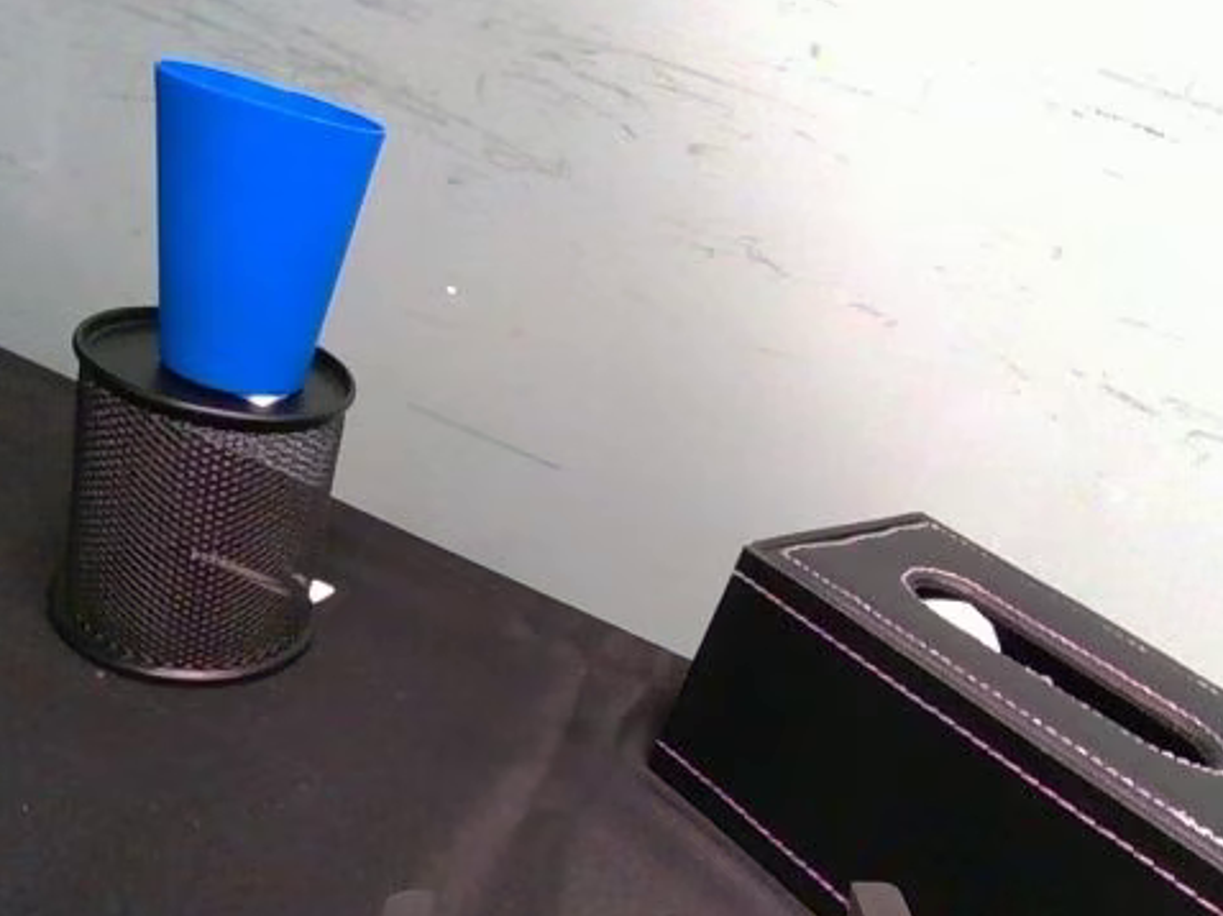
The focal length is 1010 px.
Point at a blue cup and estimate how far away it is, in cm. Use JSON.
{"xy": [267, 165], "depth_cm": 26.0}
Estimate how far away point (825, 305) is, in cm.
60.9
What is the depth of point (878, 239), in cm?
58.5
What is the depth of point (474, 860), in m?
0.298
